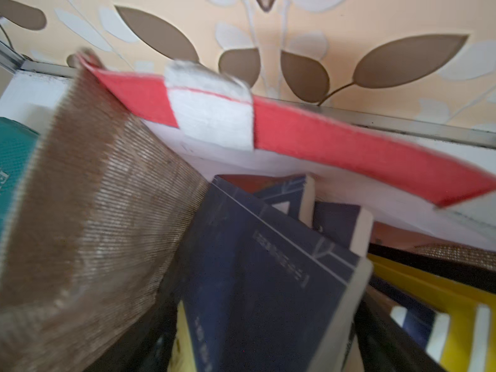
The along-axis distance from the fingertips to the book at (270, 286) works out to 0.2 in.
